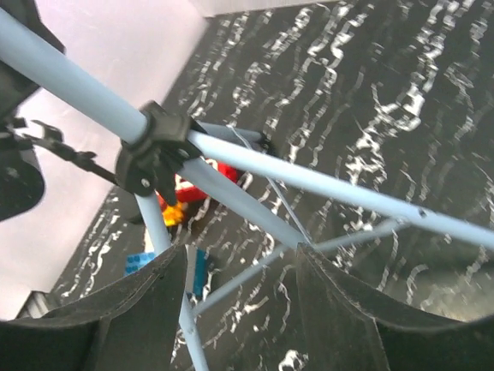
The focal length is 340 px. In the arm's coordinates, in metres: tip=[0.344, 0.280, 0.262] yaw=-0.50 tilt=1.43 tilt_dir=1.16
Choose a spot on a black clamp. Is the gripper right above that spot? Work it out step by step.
Black clamp: pixel (149, 163)
Spot straight below the gripper: (382, 336)
Error right in the picture: about -0.055 m
Error up in the picture: about 0.065 m
Picture right, in the arm's axes = (cos(yaw), sin(yaw)) = (cos(-0.50), sin(-0.50)) = (0.878, -0.479)
Picture up, in the arm's axes = (-sin(yaw), cos(yaw)) = (0.479, 0.878)
Move = error right * picture right + error up * picture up = -0.055 * (0.878, -0.479) + 0.065 * (0.479, 0.878) = (-0.017, 0.083) m
Goal = tip + move = (0.344, 0.280) + (-0.017, 0.083) = (0.327, 0.363) m
Length of the move = sqrt((-0.017)^2 + 0.083^2) = 0.085 m
Lined up (within 0.02 m)? 0.085 >= 0.02, so no
